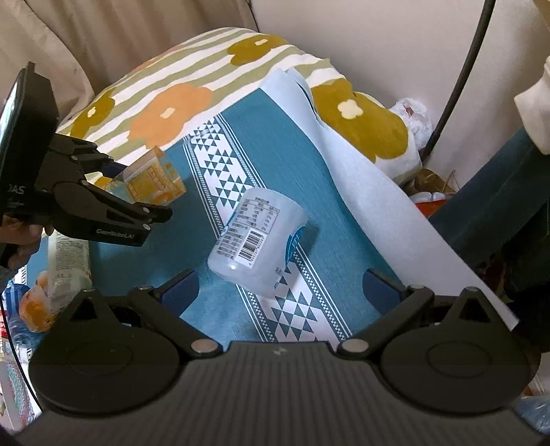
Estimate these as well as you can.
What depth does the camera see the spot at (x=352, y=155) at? 20.7cm
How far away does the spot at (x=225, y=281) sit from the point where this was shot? 23.4cm
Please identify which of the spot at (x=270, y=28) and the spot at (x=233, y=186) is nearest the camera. the spot at (x=233, y=186)
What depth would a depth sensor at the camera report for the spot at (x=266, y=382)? 4.6cm
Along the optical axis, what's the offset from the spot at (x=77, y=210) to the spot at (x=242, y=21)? 86.5cm
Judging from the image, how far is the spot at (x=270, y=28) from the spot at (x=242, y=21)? 18.9cm
